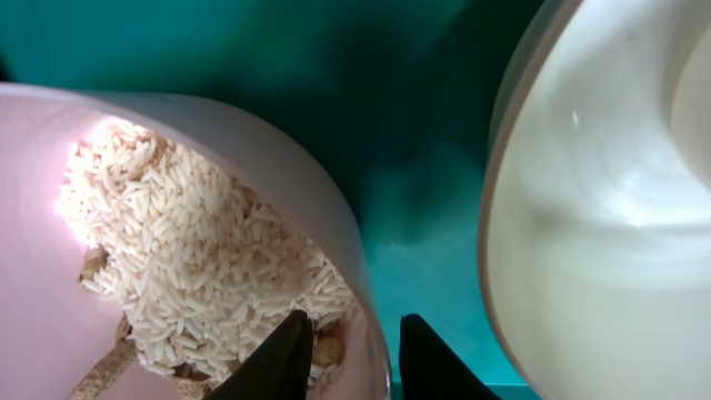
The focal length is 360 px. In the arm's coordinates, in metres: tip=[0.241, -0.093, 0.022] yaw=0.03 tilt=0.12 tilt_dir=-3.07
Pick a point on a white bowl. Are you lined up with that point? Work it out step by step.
White bowl: at (58, 323)
Going straight down, the gripper lands at: (359, 295)
Gap right in the picture ≈ -0.095 m
Gap up in the picture ≈ -0.013 m
Picture right, in the arm's axes = (cos(yaw), sin(yaw)) = (cos(0.03), sin(0.03)) = (1.000, 0.030)
Picture up, in the arm's axes = (-sin(yaw), cos(yaw)) = (-0.030, 1.000)
Move = gap right × picture right + gap up × picture up = -0.095 × (1.000, 0.030) + (-0.013) × (-0.030, 1.000) = (-0.095, -0.016) m
New position = tip + move = (0.241, -0.093) + (-0.095, -0.016) = (0.146, -0.109) m
Distance to move = √((-0.095)² + (-0.016)²) = 0.096 m
Lined up (within 0.02 m)? 0.096 ≥ 0.02, so no
